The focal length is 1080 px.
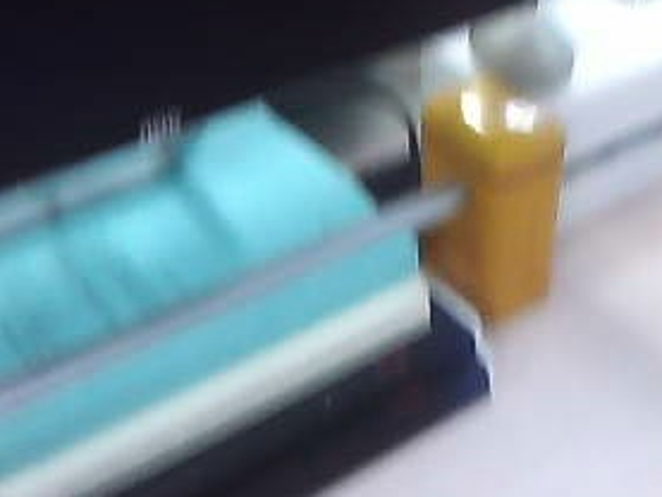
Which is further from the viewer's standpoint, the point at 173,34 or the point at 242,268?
the point at 242,268

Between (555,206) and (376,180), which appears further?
(376,180)

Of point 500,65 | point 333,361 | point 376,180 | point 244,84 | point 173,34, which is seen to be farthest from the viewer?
point 376,180

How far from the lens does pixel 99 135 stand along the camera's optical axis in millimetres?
541

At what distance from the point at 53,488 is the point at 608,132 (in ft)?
1.42

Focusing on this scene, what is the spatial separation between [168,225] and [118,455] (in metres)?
0.14

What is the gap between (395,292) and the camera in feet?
2.06

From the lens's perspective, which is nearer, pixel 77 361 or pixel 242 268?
pixel 77 361

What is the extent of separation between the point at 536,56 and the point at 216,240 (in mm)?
240

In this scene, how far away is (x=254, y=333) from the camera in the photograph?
1.934 ft

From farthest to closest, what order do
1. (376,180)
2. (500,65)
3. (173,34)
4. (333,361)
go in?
(376,180) → (500,65) → (333,361) → (173,34)

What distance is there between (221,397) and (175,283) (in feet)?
0.22

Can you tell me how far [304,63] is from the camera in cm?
58.8

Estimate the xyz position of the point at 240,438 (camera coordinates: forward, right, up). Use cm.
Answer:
(58.6, -4.7, -10.0)

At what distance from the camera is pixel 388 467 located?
24.61 inches

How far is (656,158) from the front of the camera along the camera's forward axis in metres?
0.80

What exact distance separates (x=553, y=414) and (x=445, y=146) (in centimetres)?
17.6

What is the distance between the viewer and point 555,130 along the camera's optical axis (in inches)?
25.46

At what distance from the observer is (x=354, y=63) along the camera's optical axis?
608 mm

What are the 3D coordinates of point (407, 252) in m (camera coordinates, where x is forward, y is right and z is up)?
(0.631, 0.044, -0.002)

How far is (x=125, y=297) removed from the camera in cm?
59.6

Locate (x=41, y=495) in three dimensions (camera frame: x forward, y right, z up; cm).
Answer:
(54.4, -13.7, -11.7)

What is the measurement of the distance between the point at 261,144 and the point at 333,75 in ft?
0.38
